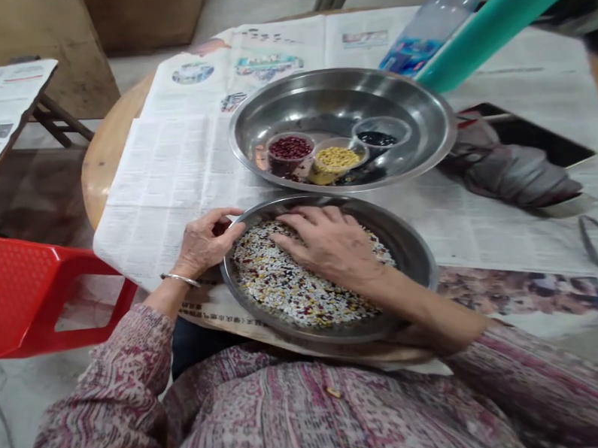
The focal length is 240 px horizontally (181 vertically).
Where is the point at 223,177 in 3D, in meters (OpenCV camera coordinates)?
(-0.120, -0.110, 0.413)

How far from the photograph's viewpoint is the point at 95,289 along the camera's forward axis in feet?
2.333

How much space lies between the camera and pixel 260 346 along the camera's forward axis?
37.1 cm

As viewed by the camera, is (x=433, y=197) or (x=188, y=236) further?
(x=433, y=197)

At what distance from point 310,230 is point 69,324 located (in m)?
1.009

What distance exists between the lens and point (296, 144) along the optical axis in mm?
386

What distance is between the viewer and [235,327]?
320 mm

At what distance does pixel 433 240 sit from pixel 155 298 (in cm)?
39.2

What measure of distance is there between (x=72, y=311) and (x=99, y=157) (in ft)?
2.652

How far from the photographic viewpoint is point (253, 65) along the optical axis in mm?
536

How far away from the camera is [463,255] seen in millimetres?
454

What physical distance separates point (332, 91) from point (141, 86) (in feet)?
1.376

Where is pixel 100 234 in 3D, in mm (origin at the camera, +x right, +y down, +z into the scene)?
(-316, 21, 320)

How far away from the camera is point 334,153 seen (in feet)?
1.326

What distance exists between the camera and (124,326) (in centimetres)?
21.6

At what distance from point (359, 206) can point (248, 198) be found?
153 mm

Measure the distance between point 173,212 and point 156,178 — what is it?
3.95 inches

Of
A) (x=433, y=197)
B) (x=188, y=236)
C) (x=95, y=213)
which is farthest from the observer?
(x=433, y=197)

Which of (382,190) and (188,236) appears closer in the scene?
(188,236)

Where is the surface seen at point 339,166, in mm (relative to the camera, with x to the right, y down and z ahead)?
(46, -102, 391)

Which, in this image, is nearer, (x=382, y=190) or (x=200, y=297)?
(x=200, y=297)

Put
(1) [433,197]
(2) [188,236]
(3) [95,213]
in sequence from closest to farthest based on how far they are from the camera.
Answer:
1. (2) [188,236]
2. (3) [95,213]
3. (1) [433,197]

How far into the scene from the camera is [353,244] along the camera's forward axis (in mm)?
336
